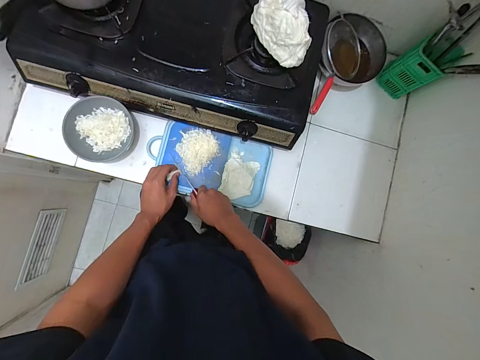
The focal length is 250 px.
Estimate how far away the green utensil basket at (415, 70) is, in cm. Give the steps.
Edges: (389, 95), (460, 46)
Actual size ≈ 24.1 cm
Apparent size = √((460 − 389)² + (95 − 46)²) = 86 px
Depth = focal length × actual size / apparent size = 250 × 24.1 / 86 = 70.1 cm
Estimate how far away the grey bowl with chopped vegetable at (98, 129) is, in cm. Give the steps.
Edges: (61, 129), (134, 129)
Actual size ≈ 18.7 cm
Apparent size = 134 − 61 = 73 px
Depth = focal length × actual size / apparent size = 250 × 18.7 / 73 = 64.0 cm
